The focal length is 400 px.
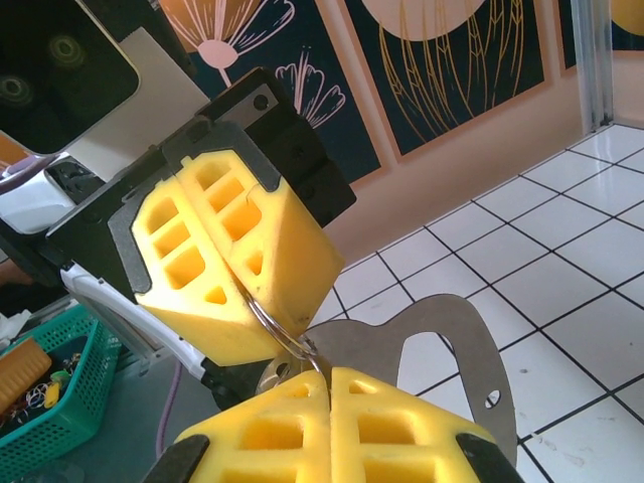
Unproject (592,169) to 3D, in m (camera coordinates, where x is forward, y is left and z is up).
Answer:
(0.658, -0.452, 0.127)

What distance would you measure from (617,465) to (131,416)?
67.1 cm

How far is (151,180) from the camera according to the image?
132mm

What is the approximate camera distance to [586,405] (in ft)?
1.272

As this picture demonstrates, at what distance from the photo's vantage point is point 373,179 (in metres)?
0.756

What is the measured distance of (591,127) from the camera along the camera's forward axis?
2.637 feet

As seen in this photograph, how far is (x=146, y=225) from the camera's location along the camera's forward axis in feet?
0.381

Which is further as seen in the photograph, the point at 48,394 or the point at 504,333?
the point at 48,394

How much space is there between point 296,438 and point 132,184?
10.7cm

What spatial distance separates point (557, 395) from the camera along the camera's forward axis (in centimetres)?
40.5

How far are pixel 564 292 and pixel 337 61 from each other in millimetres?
483

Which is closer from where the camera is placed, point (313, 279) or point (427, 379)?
point (313, 279)

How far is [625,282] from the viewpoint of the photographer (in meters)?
0.472

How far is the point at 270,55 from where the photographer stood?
0.625 meters

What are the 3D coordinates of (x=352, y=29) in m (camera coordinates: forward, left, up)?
(0.636, -0.050, 0.348)

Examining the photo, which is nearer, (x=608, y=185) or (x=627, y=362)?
(x=627, y=362)

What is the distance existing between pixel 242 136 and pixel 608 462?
419 mm
